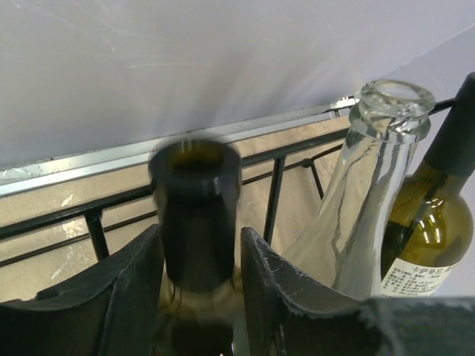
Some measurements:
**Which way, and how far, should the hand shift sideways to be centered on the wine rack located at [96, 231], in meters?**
0.037 m left.

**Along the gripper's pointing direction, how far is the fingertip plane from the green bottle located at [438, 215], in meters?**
~0.043 m.

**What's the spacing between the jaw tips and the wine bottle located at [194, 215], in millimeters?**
~50 mm.

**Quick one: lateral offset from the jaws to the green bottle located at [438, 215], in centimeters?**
15.4 cm right.

